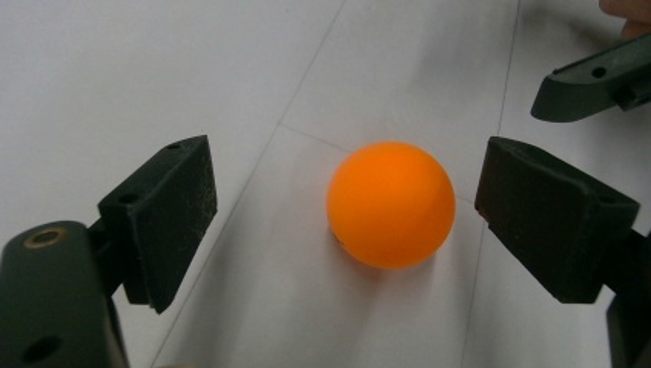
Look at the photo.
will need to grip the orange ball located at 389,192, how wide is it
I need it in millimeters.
around 36 mm
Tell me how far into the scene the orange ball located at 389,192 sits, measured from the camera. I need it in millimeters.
around 90 mm
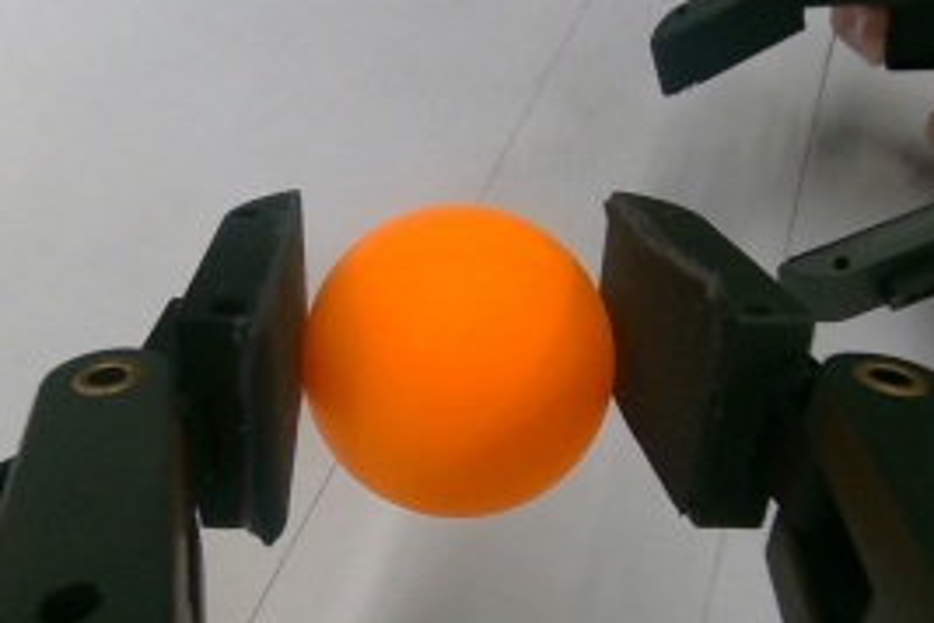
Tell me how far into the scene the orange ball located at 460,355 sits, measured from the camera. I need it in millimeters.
around 98 mm
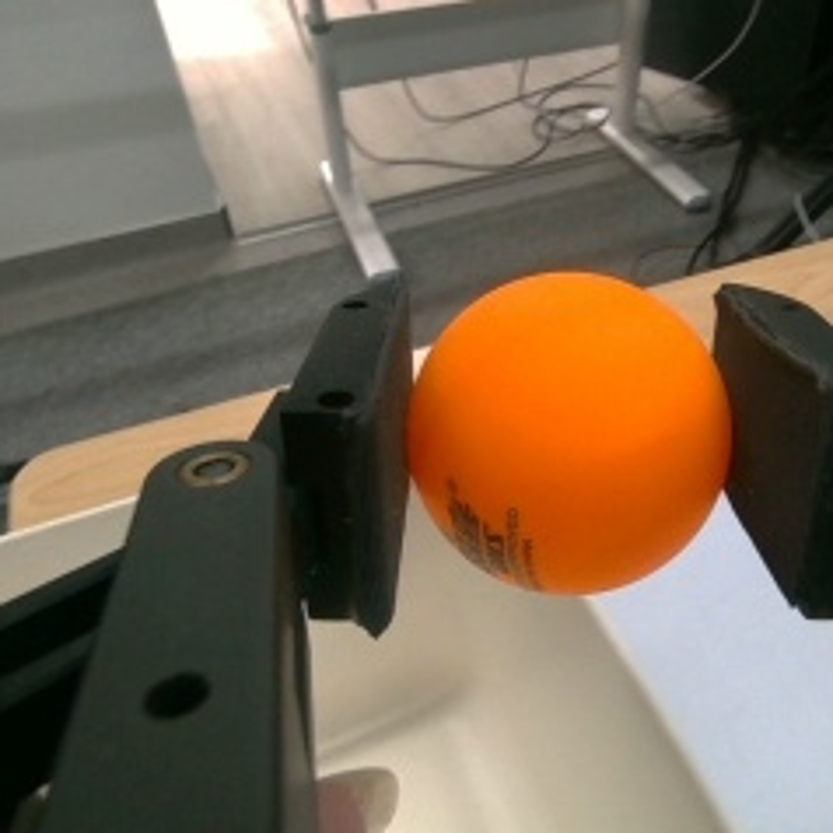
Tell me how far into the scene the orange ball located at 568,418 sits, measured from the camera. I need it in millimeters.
around 98 mm
